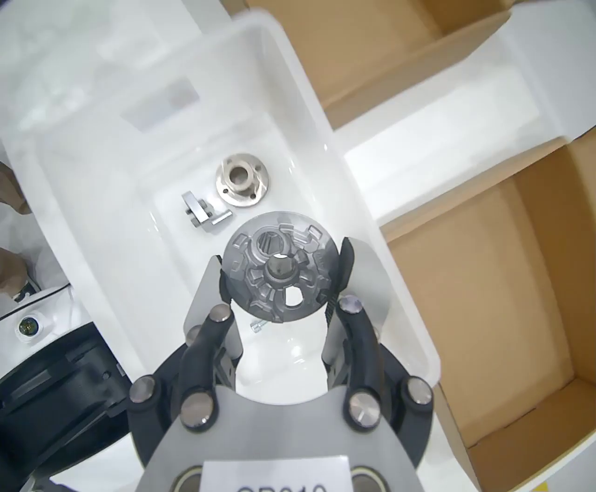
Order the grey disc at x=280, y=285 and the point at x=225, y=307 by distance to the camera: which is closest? The point at x=225, y=307 is nearer.
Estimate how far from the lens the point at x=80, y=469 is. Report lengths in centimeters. That's 48.6 cm.
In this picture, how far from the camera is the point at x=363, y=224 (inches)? The depth is 6.4 in.
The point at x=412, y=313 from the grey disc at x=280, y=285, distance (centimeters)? The distance is about 11.6 cm.
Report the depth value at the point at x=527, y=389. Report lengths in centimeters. I'd say 25.6 cm.
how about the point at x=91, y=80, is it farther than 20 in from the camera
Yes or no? No.
